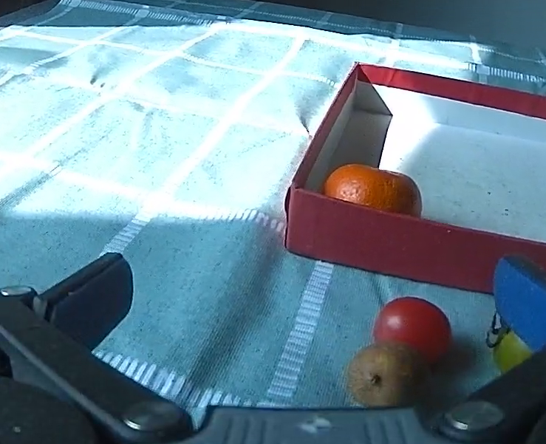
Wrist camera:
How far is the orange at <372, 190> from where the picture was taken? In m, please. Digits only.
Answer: 0.234
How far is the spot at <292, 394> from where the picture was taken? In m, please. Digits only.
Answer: 0.181
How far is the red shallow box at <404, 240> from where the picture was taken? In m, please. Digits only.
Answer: 0.225
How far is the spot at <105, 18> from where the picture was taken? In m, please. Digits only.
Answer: 0.545
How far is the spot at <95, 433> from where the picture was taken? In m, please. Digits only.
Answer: 0.063
